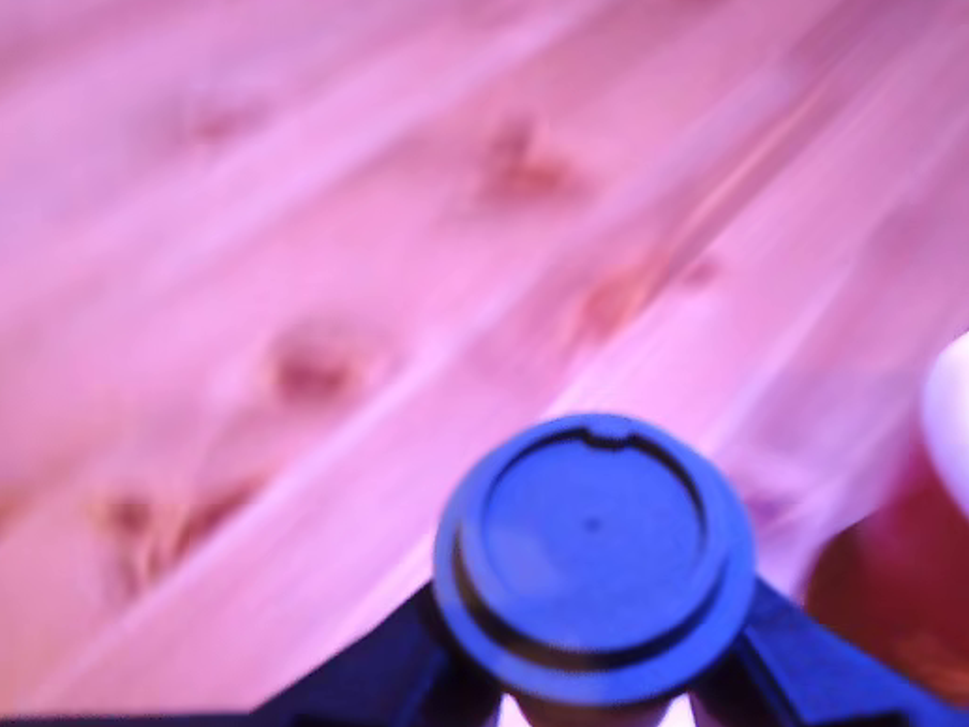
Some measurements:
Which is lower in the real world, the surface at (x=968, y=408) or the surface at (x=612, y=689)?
the surface at (x=968, y=408)
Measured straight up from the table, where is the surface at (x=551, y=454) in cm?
14.8 cm
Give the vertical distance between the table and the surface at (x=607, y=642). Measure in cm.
15.2 cm
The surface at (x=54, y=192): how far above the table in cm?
0.0 cm
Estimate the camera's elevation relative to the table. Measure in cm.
23.2 cm
